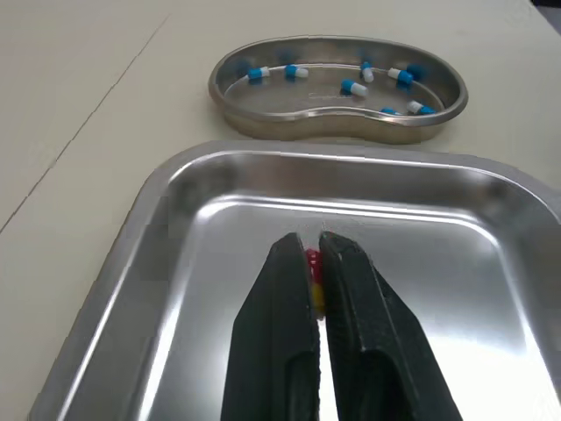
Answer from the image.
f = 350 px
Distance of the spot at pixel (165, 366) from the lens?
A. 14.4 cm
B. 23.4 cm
A. 14.4 cm
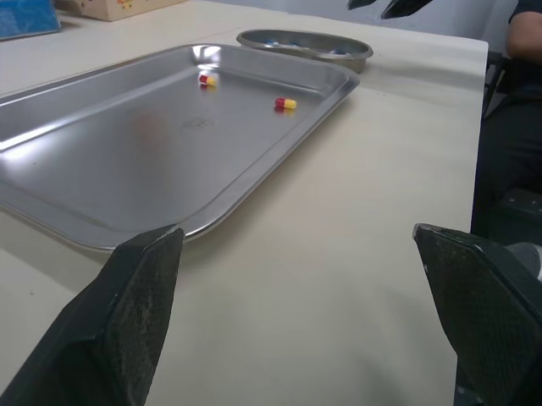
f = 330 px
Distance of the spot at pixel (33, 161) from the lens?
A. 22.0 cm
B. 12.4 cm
A. 22.0 cm
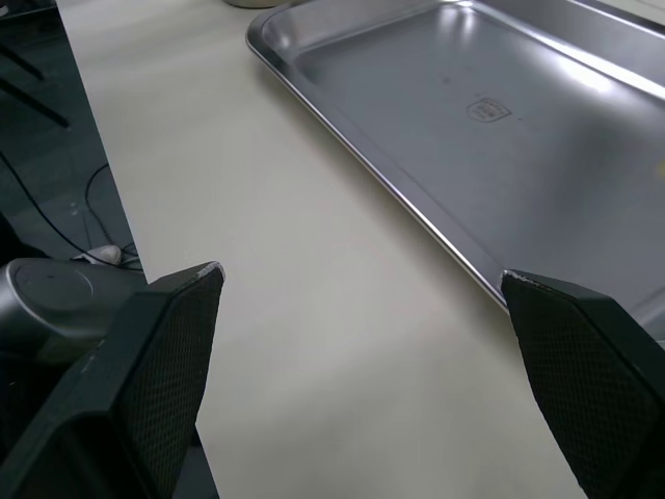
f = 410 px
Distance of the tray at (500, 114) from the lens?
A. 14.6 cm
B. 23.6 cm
B. 23.6 cm
